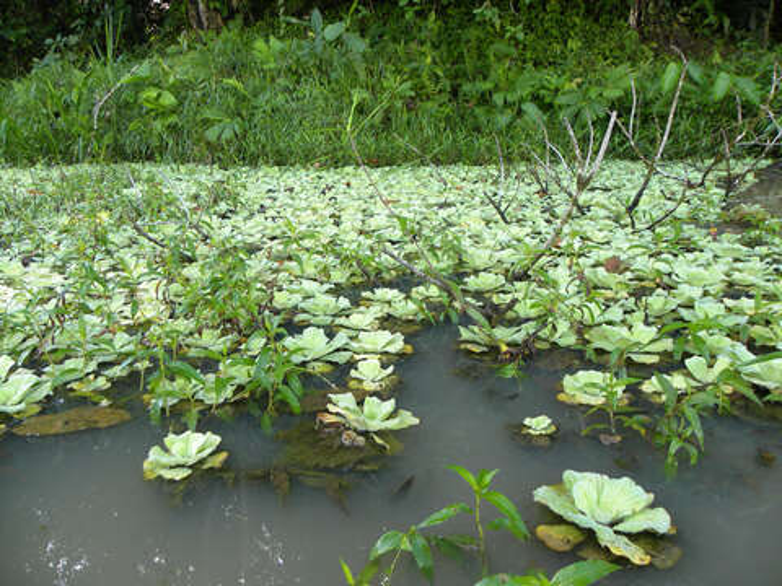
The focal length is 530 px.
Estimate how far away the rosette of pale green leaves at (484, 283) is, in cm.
163.8
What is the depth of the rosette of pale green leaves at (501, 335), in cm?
131.8
